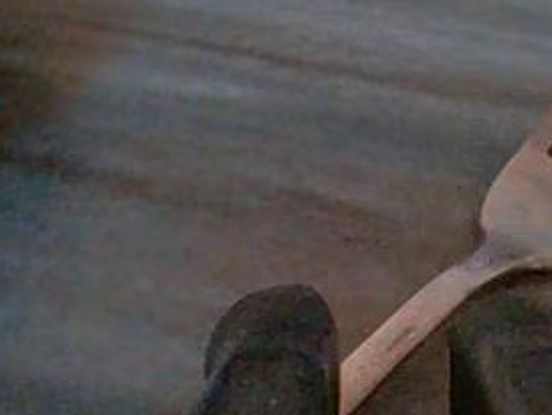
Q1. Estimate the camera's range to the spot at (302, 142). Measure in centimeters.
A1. It's about 15.2 centimeters away.

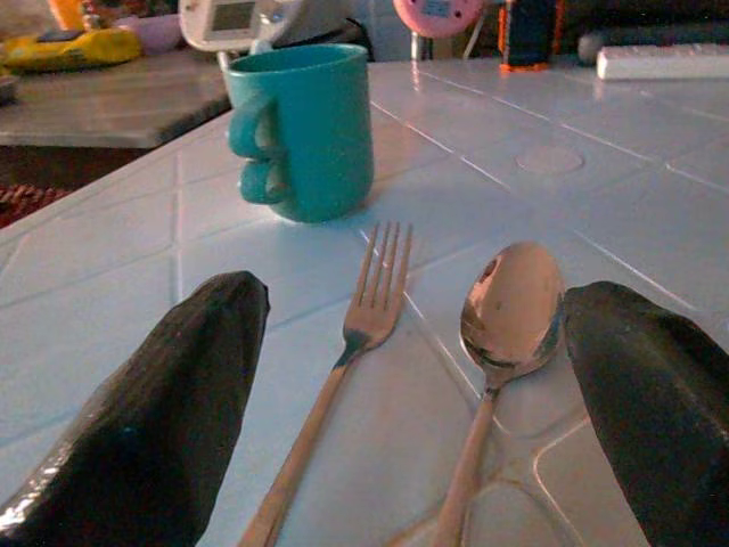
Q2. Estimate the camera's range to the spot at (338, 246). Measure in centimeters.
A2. It's about 24.7 centimeters away.

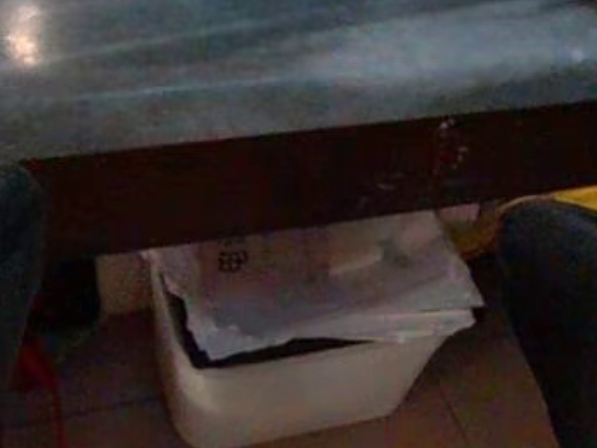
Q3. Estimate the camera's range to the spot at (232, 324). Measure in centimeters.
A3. It's about 65.3 centimeters away.

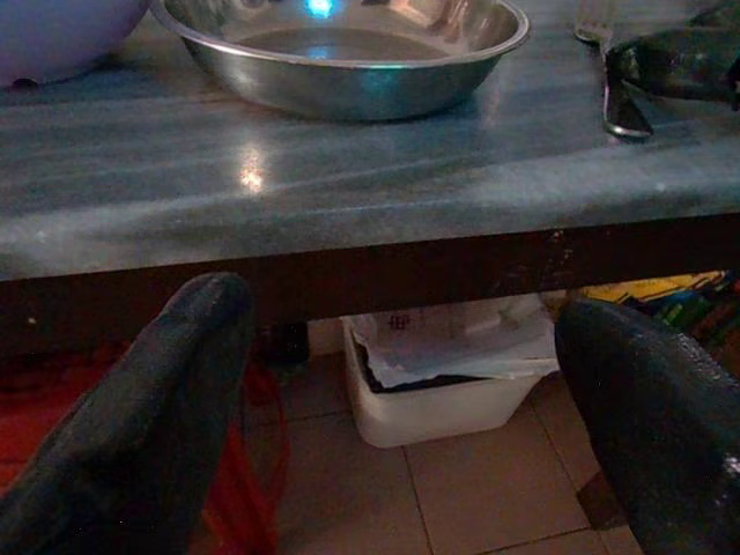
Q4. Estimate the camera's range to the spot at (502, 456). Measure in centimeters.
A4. It's about 85.4 centimeters away.

